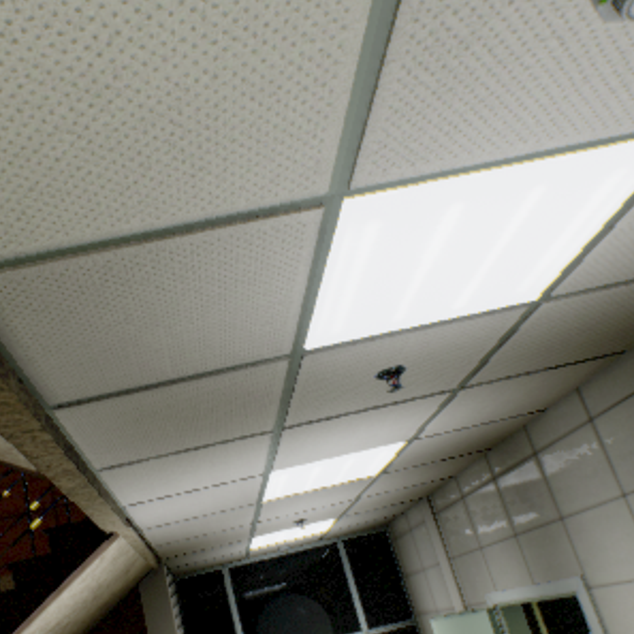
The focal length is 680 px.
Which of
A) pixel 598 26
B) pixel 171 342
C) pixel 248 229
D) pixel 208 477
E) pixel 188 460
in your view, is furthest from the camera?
pixel 208 477

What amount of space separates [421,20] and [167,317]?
1111 mm

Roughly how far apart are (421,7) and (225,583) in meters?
8.53

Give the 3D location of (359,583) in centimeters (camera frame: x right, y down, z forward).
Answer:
(53, 359, 893)

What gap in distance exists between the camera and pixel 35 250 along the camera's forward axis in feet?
5.21

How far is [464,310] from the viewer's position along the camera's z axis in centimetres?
277

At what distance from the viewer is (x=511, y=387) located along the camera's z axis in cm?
409

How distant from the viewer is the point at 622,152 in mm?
2042

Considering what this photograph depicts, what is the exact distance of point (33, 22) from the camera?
3.56 ft

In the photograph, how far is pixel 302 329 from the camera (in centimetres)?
252

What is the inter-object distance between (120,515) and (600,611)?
3.30 metres

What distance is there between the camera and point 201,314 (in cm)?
214

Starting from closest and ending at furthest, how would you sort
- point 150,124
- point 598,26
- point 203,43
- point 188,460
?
point 203,43 → point 150,124 → point 598,26 → point 188,460

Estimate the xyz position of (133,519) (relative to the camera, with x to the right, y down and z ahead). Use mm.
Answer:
(-1356, 1499, 4736)

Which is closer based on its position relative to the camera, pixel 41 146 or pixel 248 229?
pixel 41 146

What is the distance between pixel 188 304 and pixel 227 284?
0.14m

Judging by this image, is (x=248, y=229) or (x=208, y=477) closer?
(x=248, y=229)

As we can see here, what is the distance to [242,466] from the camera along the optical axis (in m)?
4.09

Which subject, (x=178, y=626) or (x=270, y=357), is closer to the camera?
(x=270, y=357)

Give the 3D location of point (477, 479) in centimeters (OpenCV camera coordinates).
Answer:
(140, 149, 628)

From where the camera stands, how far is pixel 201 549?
276 inches

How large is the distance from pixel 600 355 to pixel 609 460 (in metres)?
0.82

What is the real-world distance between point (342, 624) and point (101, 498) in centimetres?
616
